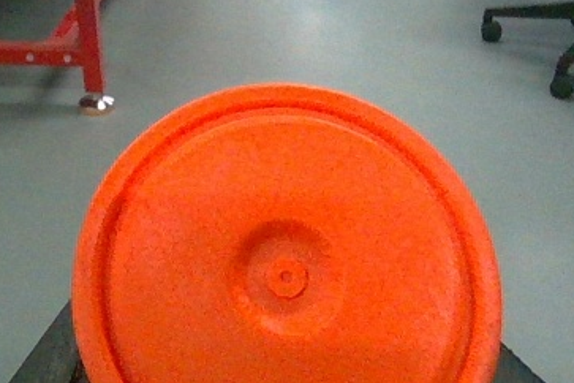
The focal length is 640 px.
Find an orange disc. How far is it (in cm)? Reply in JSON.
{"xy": [288, 280], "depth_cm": 6.8}
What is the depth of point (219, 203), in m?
0.069
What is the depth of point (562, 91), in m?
1.512
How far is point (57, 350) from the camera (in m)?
0.073
